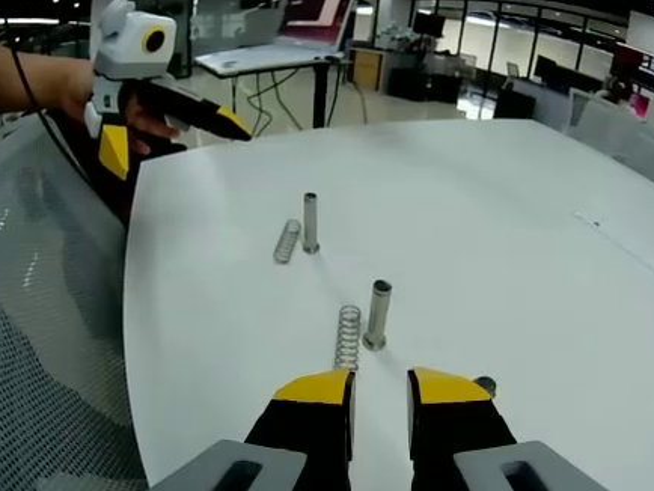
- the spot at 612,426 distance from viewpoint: 0.13m
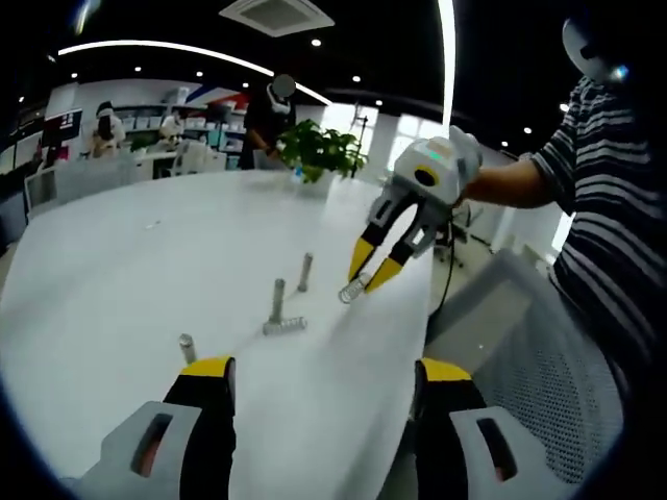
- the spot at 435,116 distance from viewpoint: 3.67m
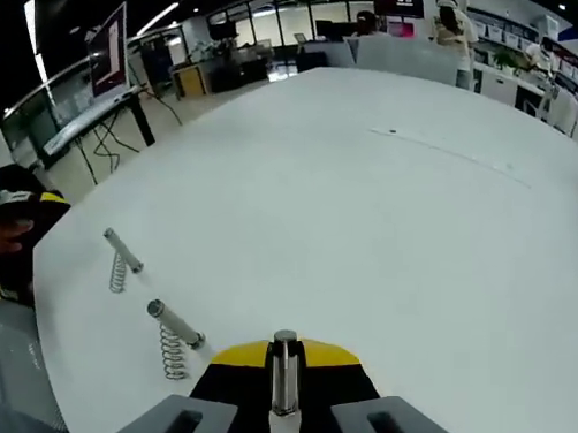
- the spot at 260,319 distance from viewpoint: 0.17m
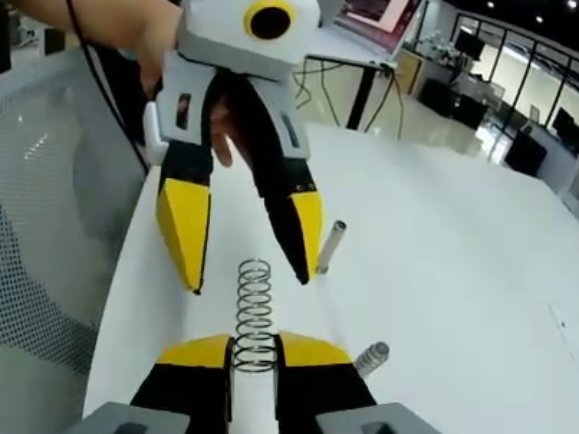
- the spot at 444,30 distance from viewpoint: 4.42m
